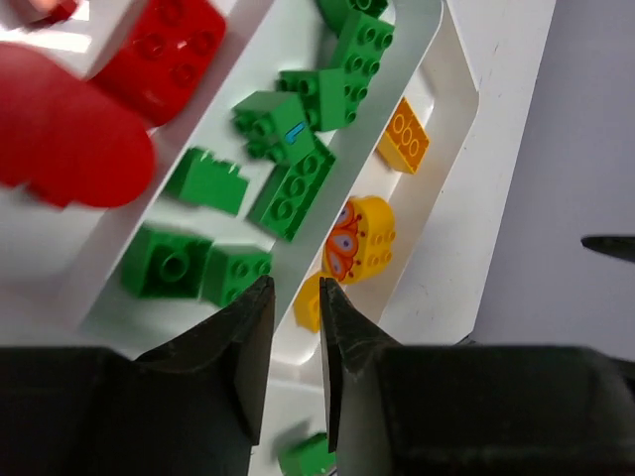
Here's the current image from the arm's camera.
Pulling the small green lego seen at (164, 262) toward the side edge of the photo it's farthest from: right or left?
Right
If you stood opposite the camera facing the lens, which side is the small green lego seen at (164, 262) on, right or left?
Right
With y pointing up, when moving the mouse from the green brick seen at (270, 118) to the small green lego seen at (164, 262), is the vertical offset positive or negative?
Negative
